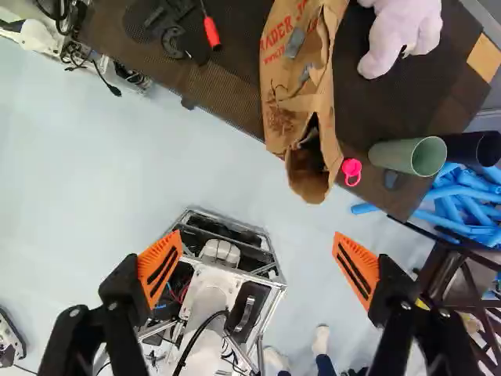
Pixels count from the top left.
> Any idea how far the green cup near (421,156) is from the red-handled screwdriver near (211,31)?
Approx. 23.8 inches.
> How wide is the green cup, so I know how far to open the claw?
Approx. 3.2 inches.
